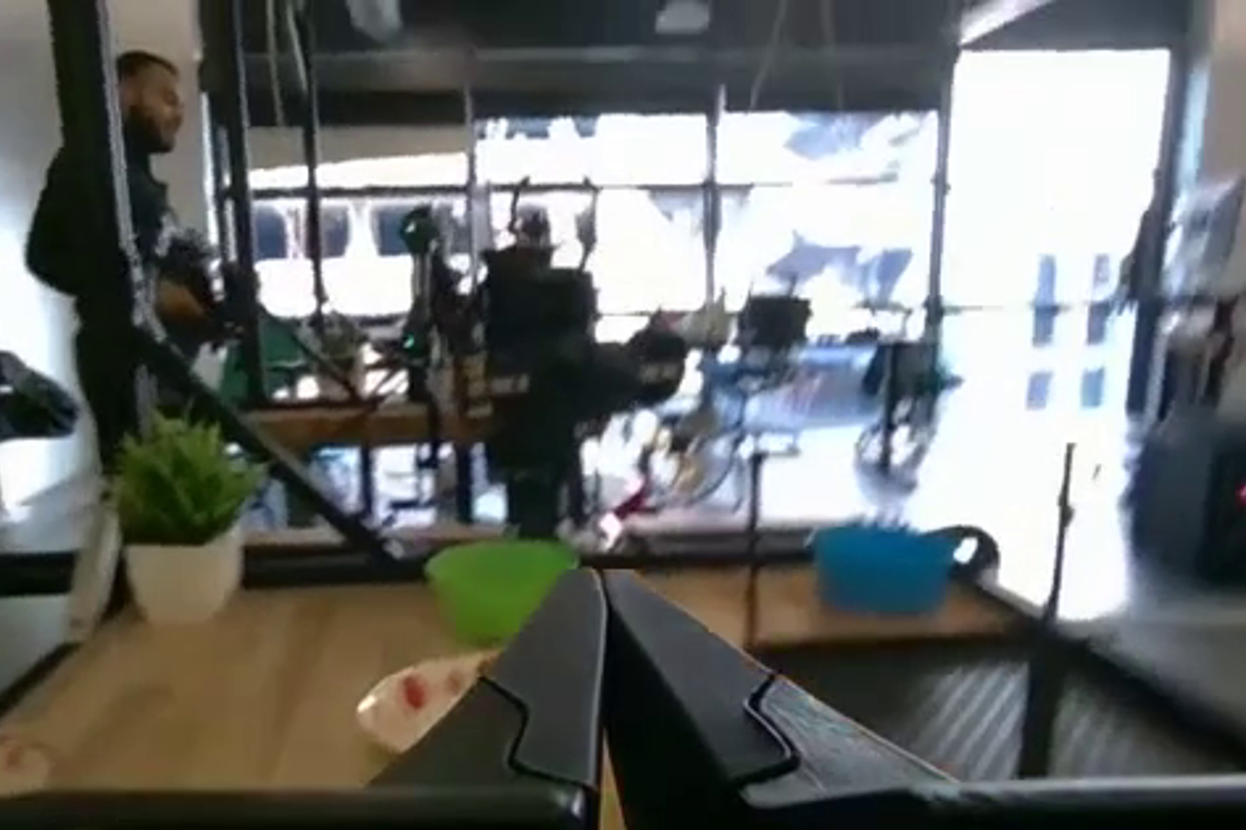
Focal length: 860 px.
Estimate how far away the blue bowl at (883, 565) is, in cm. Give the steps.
Real size ≈ 10.3 cm
Edge pixels: (816, 566), (950, 574)
Size in pixels = √((950 - 816)² + (574 - 566)²) = 134 px
Depth = focal length · real size / size in pixels = 860 · 10.3 / 134 = 66.1 cm
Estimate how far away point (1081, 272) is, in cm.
388.5
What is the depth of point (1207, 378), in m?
3.193
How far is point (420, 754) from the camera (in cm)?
6.2
